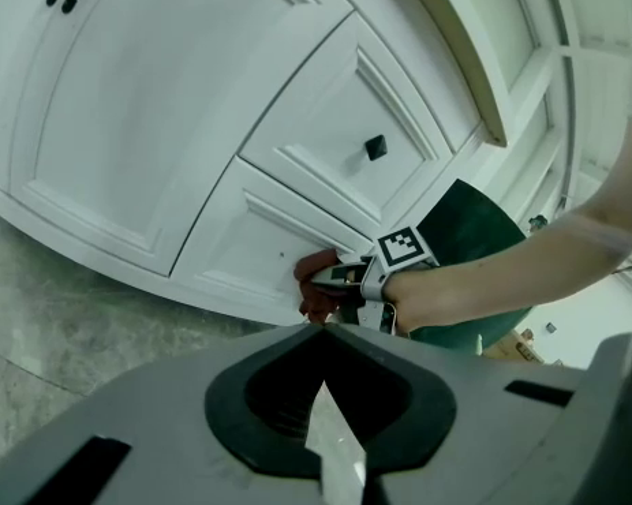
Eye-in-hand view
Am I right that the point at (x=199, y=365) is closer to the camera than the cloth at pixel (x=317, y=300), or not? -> Yes
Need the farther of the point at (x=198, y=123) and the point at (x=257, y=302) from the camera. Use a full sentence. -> Ranking the point at (x=198, y=123) and the point at (x=257, y=302) by depth, the farther comes out as the point at (x=257, y=302).
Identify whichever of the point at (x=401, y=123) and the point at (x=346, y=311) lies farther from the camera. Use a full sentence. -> Out of the point at (x=401, y=123) and the point at (x=346, y=311), the one further from the camera is the point at (x=346, y=311).
